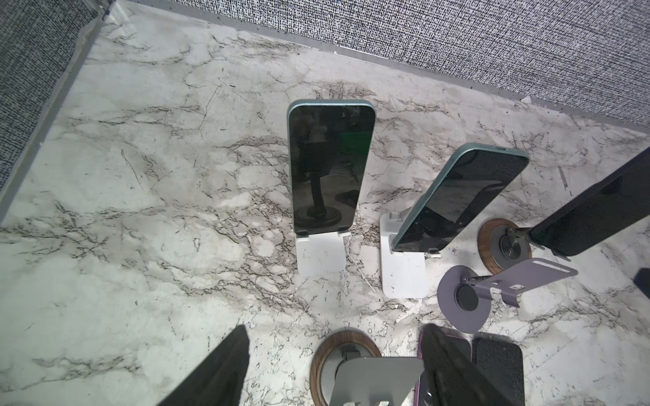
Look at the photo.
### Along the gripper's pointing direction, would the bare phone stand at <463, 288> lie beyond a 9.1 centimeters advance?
yep

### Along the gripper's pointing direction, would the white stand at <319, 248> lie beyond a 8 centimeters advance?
yep

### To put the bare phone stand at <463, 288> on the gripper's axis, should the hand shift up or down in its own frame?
down

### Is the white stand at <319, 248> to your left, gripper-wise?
yep

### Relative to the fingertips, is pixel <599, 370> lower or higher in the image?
lower

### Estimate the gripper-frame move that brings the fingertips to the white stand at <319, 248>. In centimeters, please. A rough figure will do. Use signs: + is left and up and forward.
[2, -10, 19]

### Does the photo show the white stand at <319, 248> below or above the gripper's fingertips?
above

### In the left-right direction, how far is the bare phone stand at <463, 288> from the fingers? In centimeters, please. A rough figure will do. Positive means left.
-19

